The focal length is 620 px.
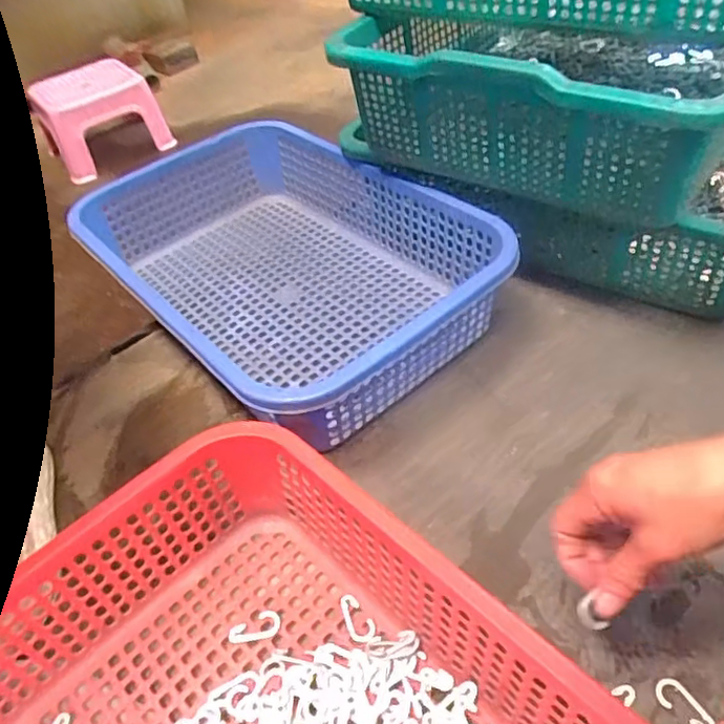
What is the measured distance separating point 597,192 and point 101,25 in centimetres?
161.1

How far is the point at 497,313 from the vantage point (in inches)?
25.93

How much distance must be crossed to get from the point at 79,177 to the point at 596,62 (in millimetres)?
1034

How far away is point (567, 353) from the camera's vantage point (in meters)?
0.618

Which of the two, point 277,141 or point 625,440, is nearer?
point 625,440

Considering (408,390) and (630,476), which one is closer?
(630,476)

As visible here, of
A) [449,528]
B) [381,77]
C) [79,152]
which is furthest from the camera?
[79,152]

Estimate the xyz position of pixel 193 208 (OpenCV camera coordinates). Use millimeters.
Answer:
(-221, -202, 820)

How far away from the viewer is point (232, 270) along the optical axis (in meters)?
0.763

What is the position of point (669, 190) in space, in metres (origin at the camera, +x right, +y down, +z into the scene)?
(0.247, -0.137, 0.501)

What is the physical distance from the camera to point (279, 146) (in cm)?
81.5

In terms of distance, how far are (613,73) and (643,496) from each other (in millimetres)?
565

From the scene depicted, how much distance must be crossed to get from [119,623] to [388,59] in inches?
19.97

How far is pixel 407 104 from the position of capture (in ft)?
1.923

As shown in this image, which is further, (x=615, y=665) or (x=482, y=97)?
(x=482, y=97)

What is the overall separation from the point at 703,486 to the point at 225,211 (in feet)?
2.311

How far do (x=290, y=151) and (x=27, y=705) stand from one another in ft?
2.133

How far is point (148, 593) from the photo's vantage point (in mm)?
474

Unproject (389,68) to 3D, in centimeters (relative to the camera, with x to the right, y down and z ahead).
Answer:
(2.5, -26.0, 55.5)

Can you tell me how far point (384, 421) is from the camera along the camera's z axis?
0.579m

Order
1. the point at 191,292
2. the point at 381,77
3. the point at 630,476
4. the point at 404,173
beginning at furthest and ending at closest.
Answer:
the point at 191,292
the point at 404,173
the point at 381,77
the point at 630,476

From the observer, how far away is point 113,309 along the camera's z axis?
0.940 m

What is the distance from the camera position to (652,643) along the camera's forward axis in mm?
422
